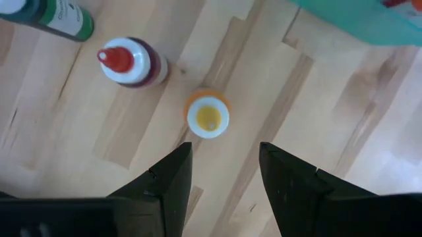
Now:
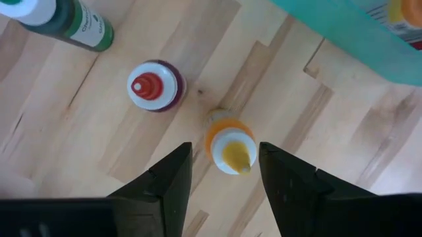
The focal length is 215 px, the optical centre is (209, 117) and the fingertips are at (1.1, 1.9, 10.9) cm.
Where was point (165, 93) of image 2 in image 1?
[137, 66]
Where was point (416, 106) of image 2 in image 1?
[399, 67]
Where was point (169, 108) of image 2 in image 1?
[147, 83]
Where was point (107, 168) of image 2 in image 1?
[102, 153]
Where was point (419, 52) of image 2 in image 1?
[389, 9]
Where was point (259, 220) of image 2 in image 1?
[252, 190]
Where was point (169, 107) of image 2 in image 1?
[146, 82]
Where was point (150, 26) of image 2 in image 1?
[127, 11]
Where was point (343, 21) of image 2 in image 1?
out of view
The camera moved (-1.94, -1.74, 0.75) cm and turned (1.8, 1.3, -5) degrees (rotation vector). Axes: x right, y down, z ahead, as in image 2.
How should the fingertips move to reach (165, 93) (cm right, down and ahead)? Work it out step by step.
Match in image 1: (137, 66)
Lens distortion: small
Without the rotation = (137, 66) rotated by (-1.8, -1.3, 5) degrees = (137, 66)
Parallax in x = 137 - 165 = -28 px
Pixels from centre = 137 - 209 = -72 px
Depth = (focal length * move right - pixels from centre * move ahead) / parallax = (215 * (-1.94) - (-72) * 0.75) / (-28) = (-417.1 - (-54)) / (-28) = -363.1 / (-28) = 13.0 cm
Right of the camera = (x - centre x) * depth / focal length = (165 - 209) * 13.0 / 215 = -2.7 cm
Down from the camera = (y - centre y) * depth / focal length = (93 - 117) * 13.0 / 215 = -1.5 cm
Offset = (right, down, depth) - fingertips = (-2.7, -1.5, 13.0) - (1.1, 1.9, 10.9) = (-3.8, -3.4, 2.1) cm
If I closed now, would that point be between the fingertips? no
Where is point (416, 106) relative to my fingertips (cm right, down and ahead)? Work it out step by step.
Match in image 1: (399, 67)
Lens distortion: small
Without the rotation = (399, 67) rotated by (-1.8, -1.3, 5) degrees = (393, 91)
Parallax in x = 393 - 416 = -23 px
Pixels from centre = 393 - 209 = 184 px
Depth = (focal length * move right - pixels from centre * move ahead) / parallax = (215 * (-1.94) - 184 * 0.75) / (-23) = (-417.1 - 138) / (-23) = -555.1 / (-23) = 24.1 cm
Right of the camera: about 23.5 cm
Down from the camera: about -1.2 cm
Offset = (right, down, depth) - fingertips = (23.5, -1.2, 24.1) - (1.1, 1.9, 10.9) = (22.4, -3.1, 13.2) cm
If I closed now, would that point be between the fingertips? no
